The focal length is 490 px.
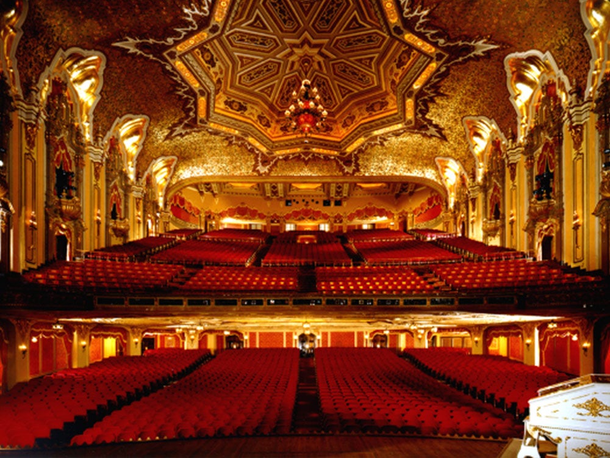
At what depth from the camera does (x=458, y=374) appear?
11773 millimetres

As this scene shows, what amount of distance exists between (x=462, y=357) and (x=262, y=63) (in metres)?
13.9

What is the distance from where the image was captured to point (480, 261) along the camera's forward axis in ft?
64.8

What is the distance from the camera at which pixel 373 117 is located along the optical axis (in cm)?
2367

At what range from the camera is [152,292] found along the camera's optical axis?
15.0 meters

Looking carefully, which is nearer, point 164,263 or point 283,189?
point 164,263

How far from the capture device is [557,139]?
15820 millimetres

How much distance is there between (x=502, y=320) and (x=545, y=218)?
368 cm

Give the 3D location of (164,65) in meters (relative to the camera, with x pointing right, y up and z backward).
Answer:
(-5.05, 5.87, -17.75)

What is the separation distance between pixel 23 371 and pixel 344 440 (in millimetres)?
10172

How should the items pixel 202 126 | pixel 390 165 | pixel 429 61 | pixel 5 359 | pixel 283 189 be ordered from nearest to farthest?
pixel 5 359
pixel 429 61
pixel 202 126
pixel 390 165
pixel 283 189

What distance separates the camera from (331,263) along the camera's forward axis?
22.0 metres

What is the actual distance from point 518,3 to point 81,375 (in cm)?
1503

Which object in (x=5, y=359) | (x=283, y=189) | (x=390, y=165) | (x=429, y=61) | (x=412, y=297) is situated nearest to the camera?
(x=5, y=359)

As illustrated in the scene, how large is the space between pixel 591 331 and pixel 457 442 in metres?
8.96

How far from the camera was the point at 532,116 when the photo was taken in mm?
17812

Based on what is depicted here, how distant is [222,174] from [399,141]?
10328 millimetres

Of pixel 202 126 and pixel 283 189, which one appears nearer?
pixel 202 126

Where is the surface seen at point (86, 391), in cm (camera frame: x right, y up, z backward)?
(-413, -306, -933)

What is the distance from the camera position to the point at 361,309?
50.5 ft

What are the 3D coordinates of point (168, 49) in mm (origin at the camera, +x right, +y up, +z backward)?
(-4625, 6094, -16750)

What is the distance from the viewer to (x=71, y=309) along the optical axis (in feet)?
42.2

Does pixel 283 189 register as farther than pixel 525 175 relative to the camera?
Yes
